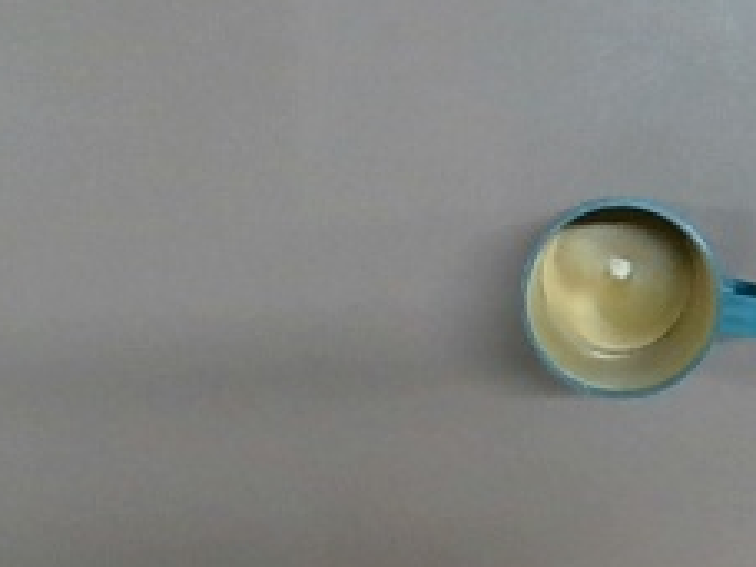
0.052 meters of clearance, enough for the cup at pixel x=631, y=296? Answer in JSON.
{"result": false}

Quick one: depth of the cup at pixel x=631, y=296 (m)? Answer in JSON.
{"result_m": 0.62}

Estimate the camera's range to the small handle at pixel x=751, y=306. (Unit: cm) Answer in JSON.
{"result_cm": 60}

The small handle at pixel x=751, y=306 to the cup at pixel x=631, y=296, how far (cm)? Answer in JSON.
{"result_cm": 6}

